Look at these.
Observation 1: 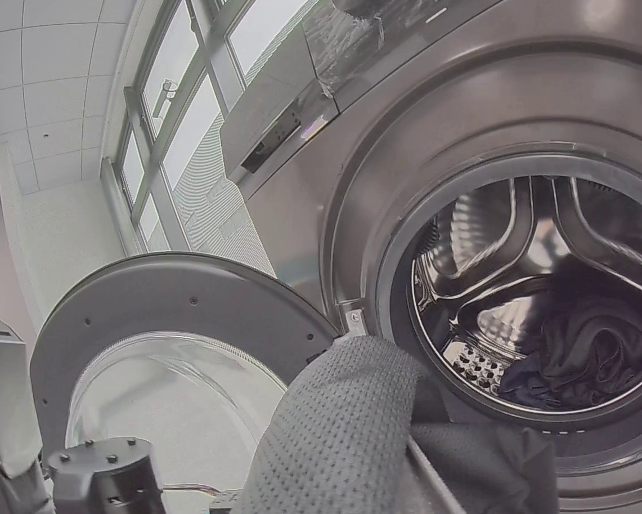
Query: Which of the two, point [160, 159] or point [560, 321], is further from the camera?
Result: Point [160, 159].
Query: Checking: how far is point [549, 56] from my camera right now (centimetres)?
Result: 12.9 cm.
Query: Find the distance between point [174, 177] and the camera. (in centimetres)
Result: 225.7 cm.
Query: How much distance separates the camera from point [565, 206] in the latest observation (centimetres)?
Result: 34.3 cm.
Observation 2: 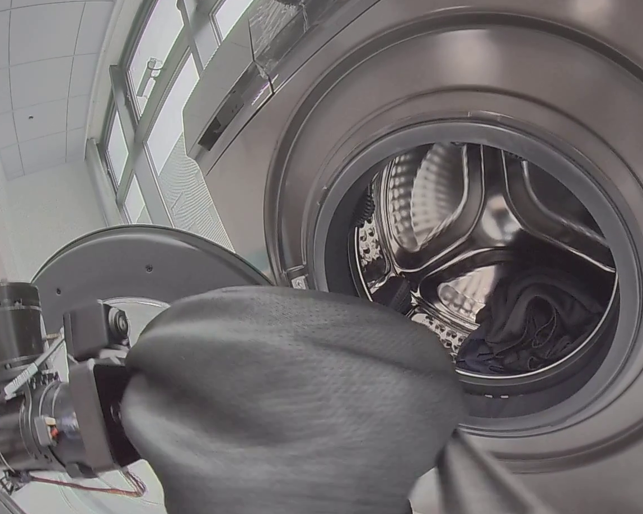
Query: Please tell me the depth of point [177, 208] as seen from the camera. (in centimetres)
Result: 219.0 cm.
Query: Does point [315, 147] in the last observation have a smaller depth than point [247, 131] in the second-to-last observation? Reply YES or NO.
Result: YES.
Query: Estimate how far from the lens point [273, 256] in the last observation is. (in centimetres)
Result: 37.7 cm.
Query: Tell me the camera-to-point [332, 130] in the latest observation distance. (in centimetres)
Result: 25.2 cm.
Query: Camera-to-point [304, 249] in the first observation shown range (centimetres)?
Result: 35.2 cm.
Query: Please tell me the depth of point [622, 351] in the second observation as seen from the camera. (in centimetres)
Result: 13.6 cm.
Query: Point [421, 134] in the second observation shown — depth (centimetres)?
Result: 19.6 cm.
